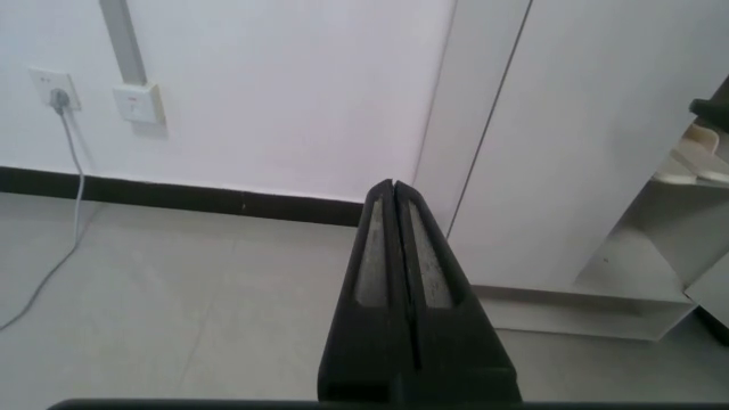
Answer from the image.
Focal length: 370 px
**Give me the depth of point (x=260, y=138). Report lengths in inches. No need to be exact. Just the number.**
21

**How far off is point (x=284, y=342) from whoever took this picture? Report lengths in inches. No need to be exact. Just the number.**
19

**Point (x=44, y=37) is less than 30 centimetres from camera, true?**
no

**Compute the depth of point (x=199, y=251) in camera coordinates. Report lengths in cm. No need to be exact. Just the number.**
55

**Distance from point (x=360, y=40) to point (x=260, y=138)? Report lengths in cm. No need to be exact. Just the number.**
19

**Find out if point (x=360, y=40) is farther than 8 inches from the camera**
yes

